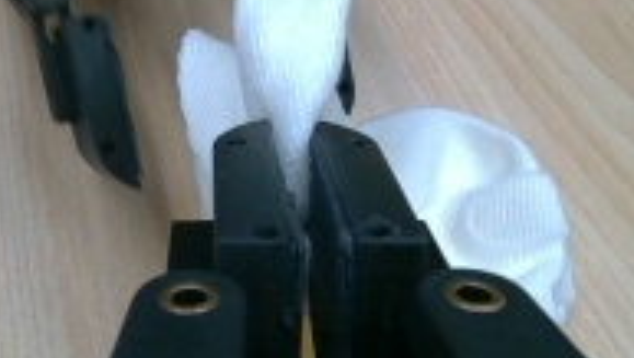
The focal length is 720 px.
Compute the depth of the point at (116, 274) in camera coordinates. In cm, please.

17.7 cm

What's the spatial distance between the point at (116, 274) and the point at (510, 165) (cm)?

10.8 cm

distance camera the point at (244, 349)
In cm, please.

6.4 cm

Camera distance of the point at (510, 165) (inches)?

7.9 in

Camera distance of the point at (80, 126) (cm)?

15.8 cm

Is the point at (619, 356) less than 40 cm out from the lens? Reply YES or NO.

YES

